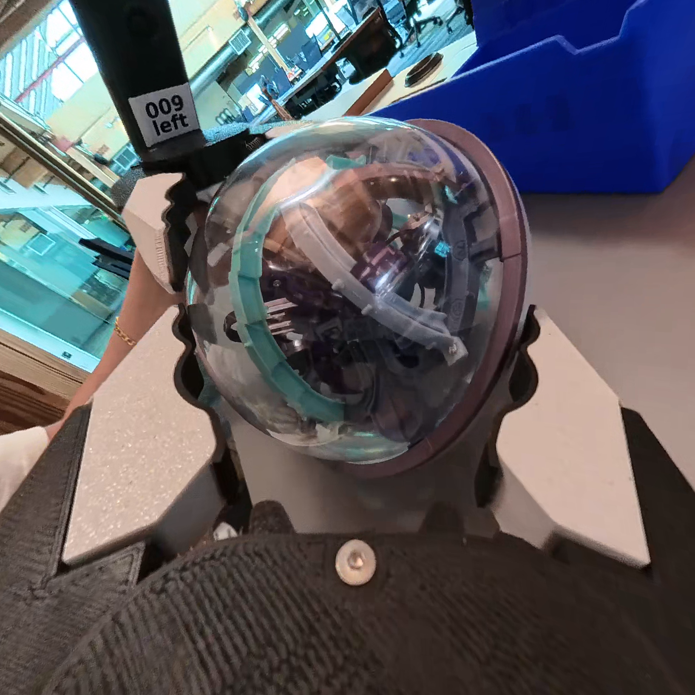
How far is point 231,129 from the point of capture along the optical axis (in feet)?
0.709

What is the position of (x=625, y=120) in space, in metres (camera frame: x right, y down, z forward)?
(0.138, -0.113, 0.158)

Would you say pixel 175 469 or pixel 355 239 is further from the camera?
pixel 355 239

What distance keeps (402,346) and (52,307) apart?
6.265 metres

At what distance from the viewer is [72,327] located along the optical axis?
492.8 cm

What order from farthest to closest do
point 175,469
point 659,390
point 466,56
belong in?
1. point 466,56
2. point 659,390
3. point 175,469

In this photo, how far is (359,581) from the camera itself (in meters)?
0.053

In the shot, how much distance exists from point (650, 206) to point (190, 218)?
25.9cm

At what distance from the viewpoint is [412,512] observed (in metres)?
0.177

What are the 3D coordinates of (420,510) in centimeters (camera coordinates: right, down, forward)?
(3.6, 7.9, 17.5)

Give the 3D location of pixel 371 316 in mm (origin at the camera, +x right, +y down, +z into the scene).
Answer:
(8, -10, 106)

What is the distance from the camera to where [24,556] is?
0.188 ft

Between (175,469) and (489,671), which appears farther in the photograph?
(175,469)

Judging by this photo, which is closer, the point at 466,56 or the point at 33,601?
the point at 33,601

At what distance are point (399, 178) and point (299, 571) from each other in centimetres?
10.9

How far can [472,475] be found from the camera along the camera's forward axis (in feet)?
0.549

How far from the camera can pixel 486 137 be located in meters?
0.229

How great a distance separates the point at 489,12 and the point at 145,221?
44.0 cm

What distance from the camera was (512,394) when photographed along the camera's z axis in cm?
10.5

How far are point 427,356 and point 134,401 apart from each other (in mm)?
80

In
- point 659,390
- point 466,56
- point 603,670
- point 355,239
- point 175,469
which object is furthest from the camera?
point 466,56

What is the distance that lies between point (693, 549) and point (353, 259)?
9.4cm

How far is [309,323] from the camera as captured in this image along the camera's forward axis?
4.32 inches
